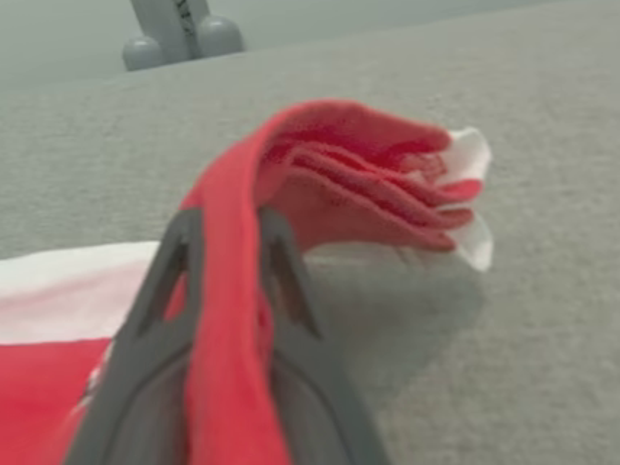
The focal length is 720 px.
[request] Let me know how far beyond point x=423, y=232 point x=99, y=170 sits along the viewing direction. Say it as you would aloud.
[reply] Ten centimetres
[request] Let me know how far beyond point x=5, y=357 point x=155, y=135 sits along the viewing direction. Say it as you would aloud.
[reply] Ten centimetres
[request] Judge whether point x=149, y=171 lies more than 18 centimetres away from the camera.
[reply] Yes
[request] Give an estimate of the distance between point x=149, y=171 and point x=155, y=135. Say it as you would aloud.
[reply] Three centimetres
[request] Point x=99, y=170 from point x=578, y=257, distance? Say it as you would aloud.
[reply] Seventeen centimetres
